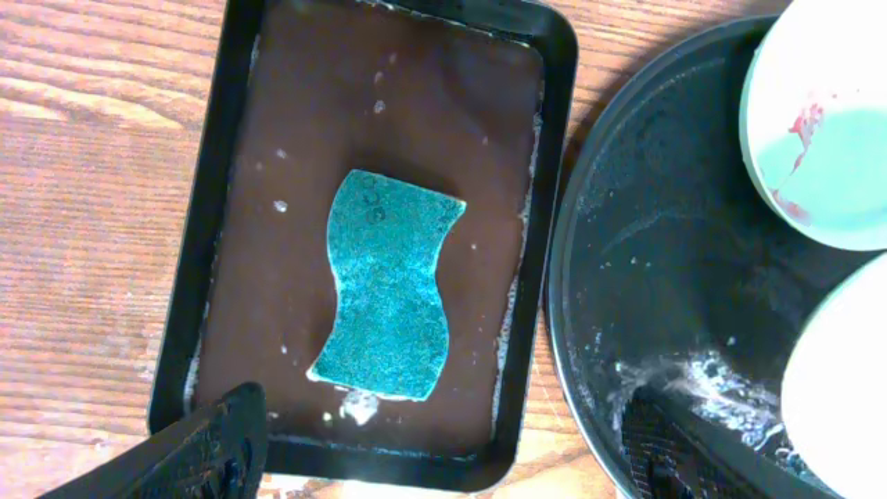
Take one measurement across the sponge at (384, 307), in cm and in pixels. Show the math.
Actual size ≈ 12.6 cm
Endpoints: (374, 394), (401, 181)
Size in pixels = √((401 - 374)² + (394 - 181)²) = 215 px
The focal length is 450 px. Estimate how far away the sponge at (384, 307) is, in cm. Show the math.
Depth = focal length · actual size / size in pixels = 450 · 12.6 / 215 = 26.4 cm
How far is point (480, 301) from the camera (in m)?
0.273
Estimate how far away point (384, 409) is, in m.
0.263
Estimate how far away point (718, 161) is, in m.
0.299
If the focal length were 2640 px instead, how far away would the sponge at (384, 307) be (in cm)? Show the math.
Depth = focal length · actual size / size in pixels = 2640 · 12.6 / 215 = 154.7 cm
